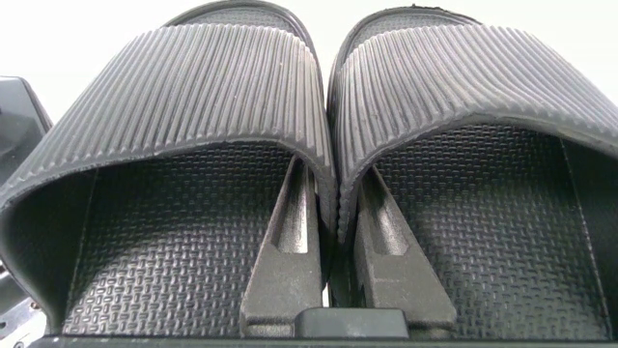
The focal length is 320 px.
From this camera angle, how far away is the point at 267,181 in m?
0.113

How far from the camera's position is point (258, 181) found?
0.113 meters

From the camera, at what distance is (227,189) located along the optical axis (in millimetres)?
110

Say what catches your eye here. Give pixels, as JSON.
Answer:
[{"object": "black slippers", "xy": [241, 97]}]
